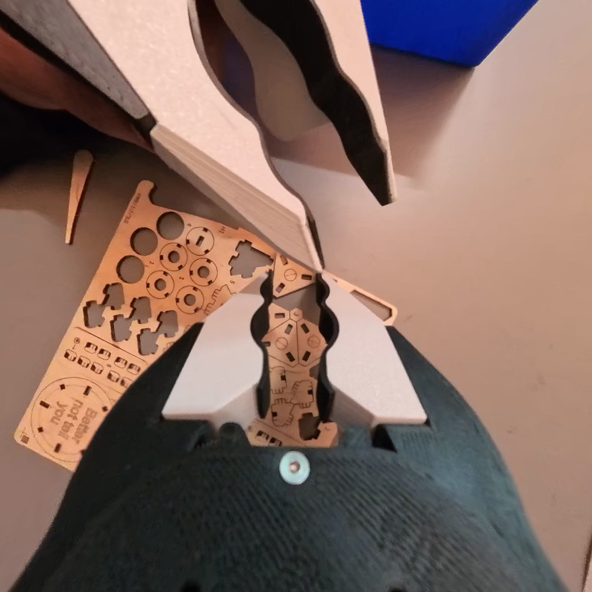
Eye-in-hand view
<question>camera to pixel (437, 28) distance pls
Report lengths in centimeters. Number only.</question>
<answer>13.5</answer>
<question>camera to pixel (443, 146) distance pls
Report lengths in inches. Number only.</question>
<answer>6.1</answer>
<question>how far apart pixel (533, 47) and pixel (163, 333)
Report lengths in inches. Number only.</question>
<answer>11.5</answer>
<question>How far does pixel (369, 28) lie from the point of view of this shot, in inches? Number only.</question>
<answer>5.7</answer>
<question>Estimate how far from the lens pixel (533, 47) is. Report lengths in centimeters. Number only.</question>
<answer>15.4</answer>
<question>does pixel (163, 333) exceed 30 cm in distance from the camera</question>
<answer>no</answer>
